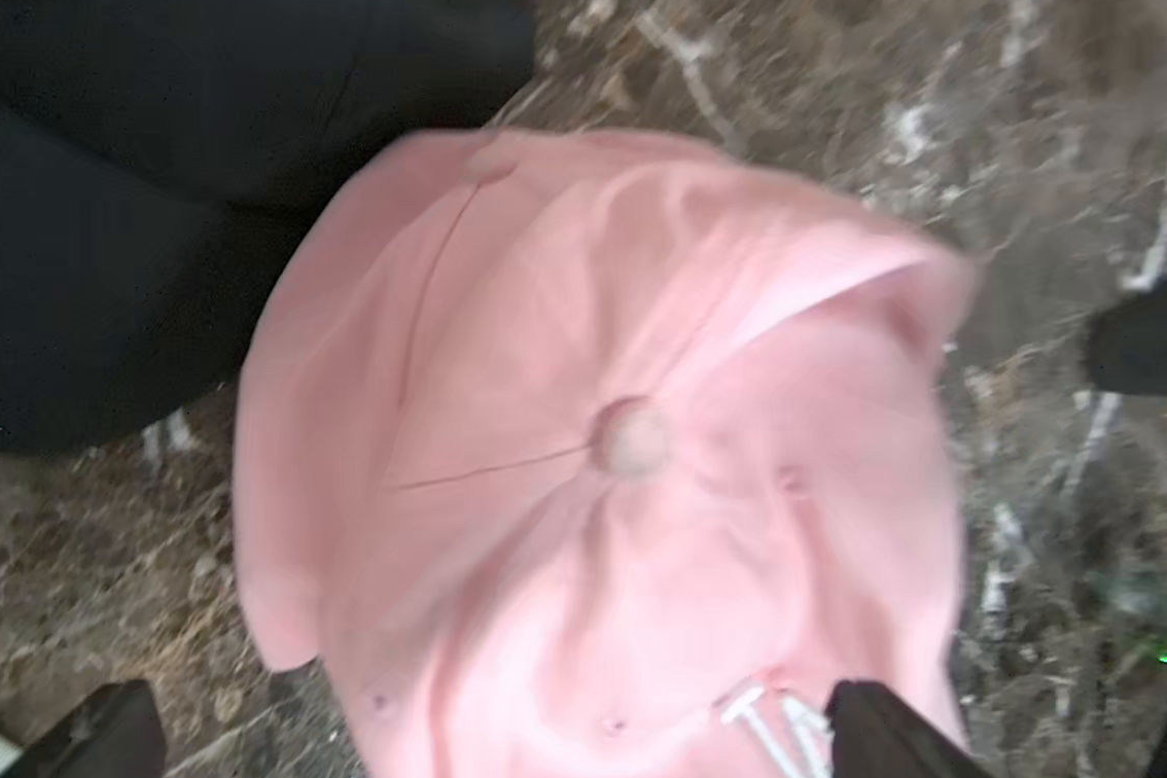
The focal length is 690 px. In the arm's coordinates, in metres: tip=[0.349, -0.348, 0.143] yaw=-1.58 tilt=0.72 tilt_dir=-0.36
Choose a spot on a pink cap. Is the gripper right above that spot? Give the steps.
Pink cap: at (596, 497)
Going straight down, the gripper lands at: (431, 649)
Offset right in the image ≈ 0.028 m
Offset up in the image ≈ 0.026 m
Image right, in the arm's axes = (cos(yaw), sin(yaw)) = (cos(-1.58), sin(-1.58)) = (-0.009, -1.000)
Image up, in the arm's axes = (-sin(yaw), cos(yaw)) = (1.000, -0.009)
Move = offset right · image right + offset up · image up = 0.028 · (-0.009, -1.000) + 0.026 · (1.000, -0.009) = (0.026, -0.028) m
Goal = tip + move = (0.349, -0.348) + (0.026, -0.028) = (0.375, -0.376) m
Length of the move = √(0.026² + (-0.028)²) = 0.038 m
Lined up (within 0.02 m)? 0.038 ≥ 0.02, so no
